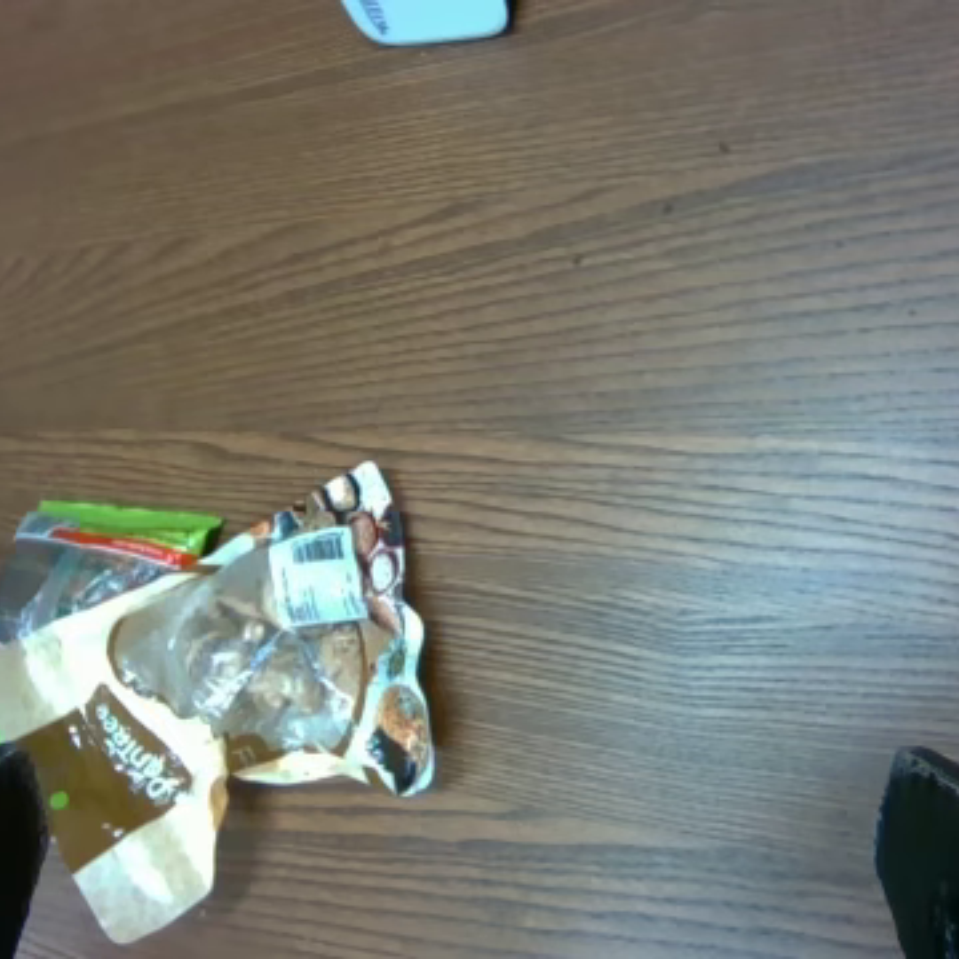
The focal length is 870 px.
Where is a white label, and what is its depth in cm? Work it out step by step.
Position in the image: (313, 560)
Opposite edges: (310, 534), (323, 621)
Size in pixels = sqrt((323 - 310)^2 + (621 - 534)^2) = 88 px
True size ≈ 4.2 cm
Depth = focal length * true size / size in pixels = 870 * 4.2 / 88 = 41.5 cm
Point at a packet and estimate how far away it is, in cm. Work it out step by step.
Position in the image: (129, 760)
Opposite edges: (71, 616), (198, 898)
Size in pixels = sqrt((198 - 71)^2 + (898 - 616)^2) = 309 px
True size ≈ 14.9 cm
Depth = focal length * true size / size in pixels = 870 * 14.9 / 309 = 42.0 cm
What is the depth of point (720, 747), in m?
0.342
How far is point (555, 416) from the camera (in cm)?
39.5
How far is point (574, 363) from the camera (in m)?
0.396
